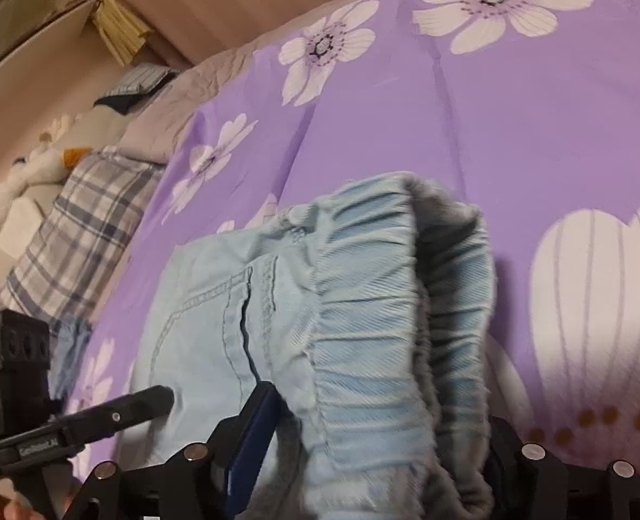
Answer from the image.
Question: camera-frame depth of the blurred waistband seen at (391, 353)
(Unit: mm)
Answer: Close to 74 mm.

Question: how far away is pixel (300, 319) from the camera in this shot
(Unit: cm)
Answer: About 11.2 cm from the camera.

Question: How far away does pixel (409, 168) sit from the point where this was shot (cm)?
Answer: It's about 19.5 cm away.

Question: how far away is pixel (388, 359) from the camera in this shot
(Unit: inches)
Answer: Pixel (388, 359) sits about 2.9 in away.

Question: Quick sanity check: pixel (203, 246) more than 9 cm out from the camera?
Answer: Yes

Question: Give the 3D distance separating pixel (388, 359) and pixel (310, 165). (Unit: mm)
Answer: roughly 242 mm

